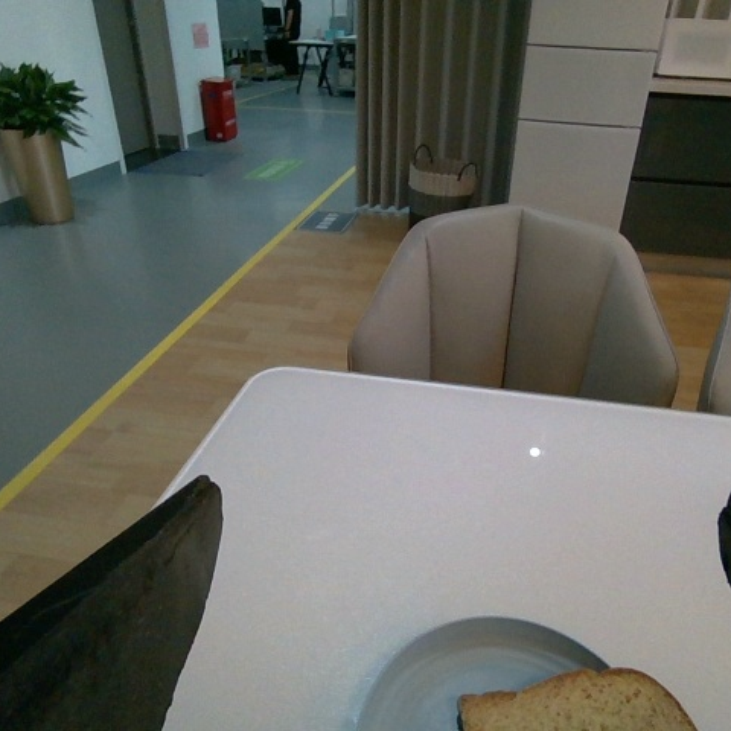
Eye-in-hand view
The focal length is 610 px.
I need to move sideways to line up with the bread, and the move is 12 cm right.
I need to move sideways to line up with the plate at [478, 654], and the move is 4 cm right.
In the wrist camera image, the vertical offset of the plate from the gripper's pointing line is 33 cm down.
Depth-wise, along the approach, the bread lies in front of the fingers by 15 cm.
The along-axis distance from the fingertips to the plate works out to 21 cm.
